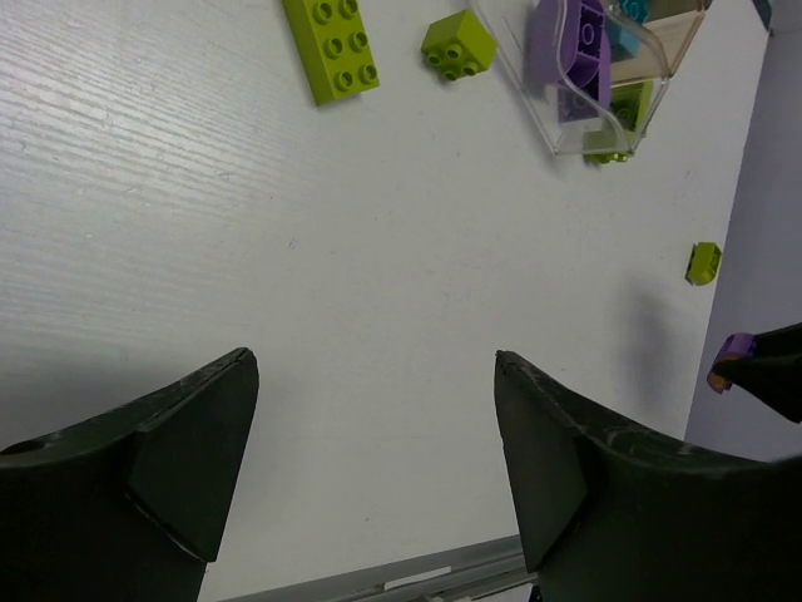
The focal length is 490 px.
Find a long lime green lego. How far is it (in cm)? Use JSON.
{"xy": [327, 28], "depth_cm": 24.2}
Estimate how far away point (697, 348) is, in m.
0.662
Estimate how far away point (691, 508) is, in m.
0.051
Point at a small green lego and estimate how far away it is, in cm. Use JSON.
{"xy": [458, 47], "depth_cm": 28.6}
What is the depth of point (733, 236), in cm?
71.4
